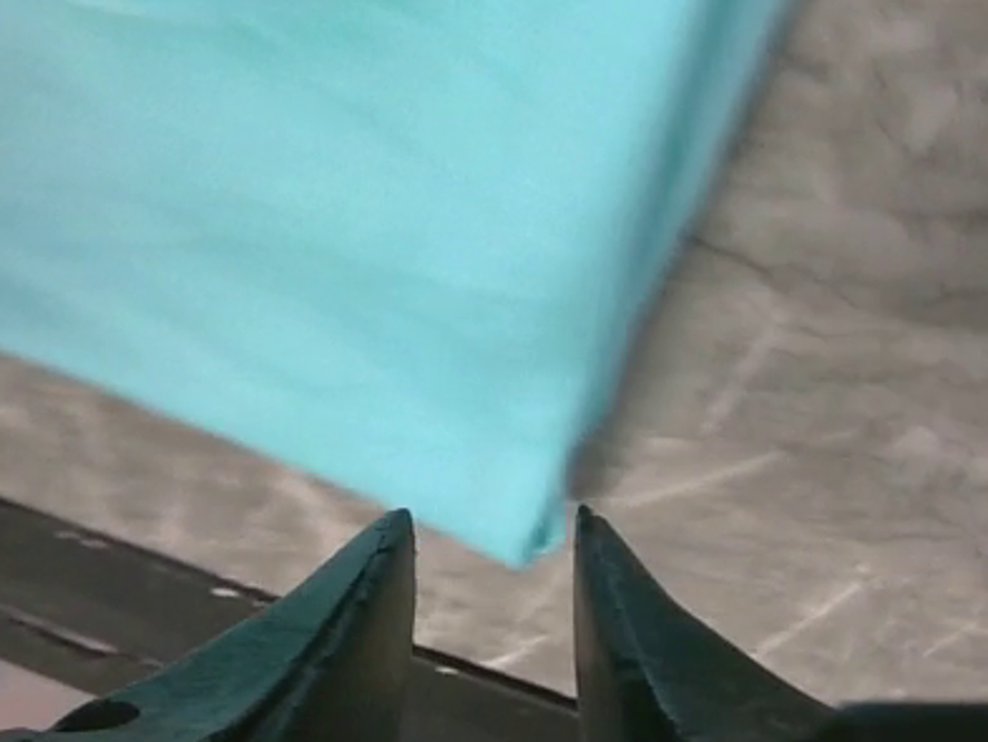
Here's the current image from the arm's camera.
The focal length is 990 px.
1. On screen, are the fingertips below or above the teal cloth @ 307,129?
Below.
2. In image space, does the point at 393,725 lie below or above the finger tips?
Below.
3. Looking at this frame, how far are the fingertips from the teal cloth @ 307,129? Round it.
Roughly 8 cm.
